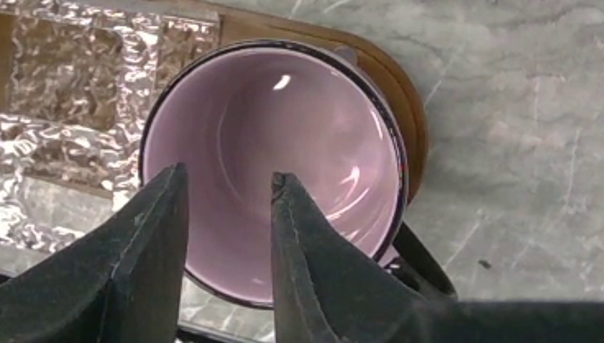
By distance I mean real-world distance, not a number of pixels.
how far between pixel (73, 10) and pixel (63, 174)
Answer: It's about 5.9 cm.
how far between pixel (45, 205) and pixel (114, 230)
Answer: It's about 16.3 cm.
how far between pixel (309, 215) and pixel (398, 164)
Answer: It's about 12.1 cm.
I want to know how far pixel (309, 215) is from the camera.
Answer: Depth: 11.5 cm.
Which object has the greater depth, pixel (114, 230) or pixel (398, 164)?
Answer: Pixel (398, 164) is the more distant one.
